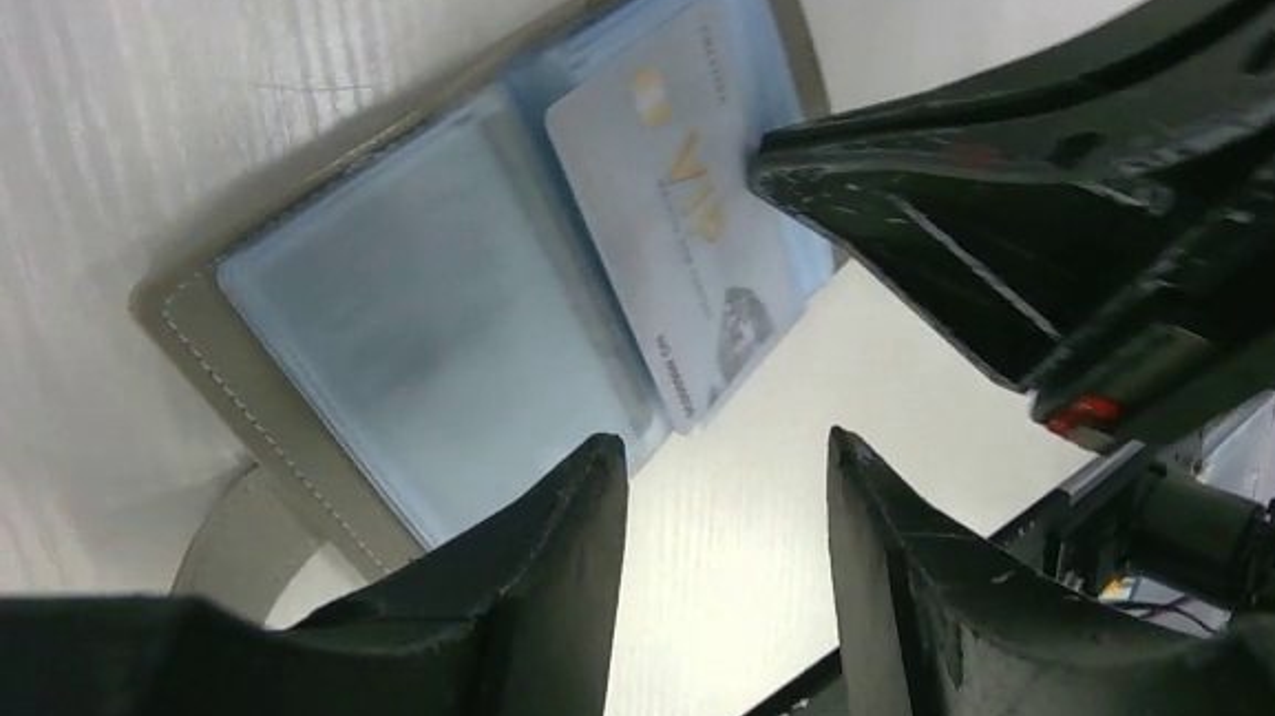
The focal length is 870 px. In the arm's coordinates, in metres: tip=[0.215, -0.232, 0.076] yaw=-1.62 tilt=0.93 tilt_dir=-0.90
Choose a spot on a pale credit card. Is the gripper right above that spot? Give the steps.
Pale credit card: at (650, 133)
Going straight down, the gripper lands at: (551, 376)
Offset right in the image ≈ 0.025 m
Offset up in the image ≈ 0.049 m
Image right, in the arm's axes = (cos(yaw), sin(yaw)) = (cos(-1.62), sin(-1.62)) = (-0.049, -0.999)
Image up, in the arm's axes = (-sin(yaw), cos(yaw)) = (0.999, -0.049)
Move = offset right * image right + offset up * image up = 0.025 * (-0.049, -0.999) + 0.049 * (0.999, -0.049) = (0.048, -0.027) m
Target = tip + move = (0.215, -0.232) + (0.048, -0.027) = (0.263, -0.259) m
Length of the move = sqrt(0.048^2 + (-0.027)^2) = 0.055 m
Lined up (within 0.02 m)? 0.055 >= 0.02, so no
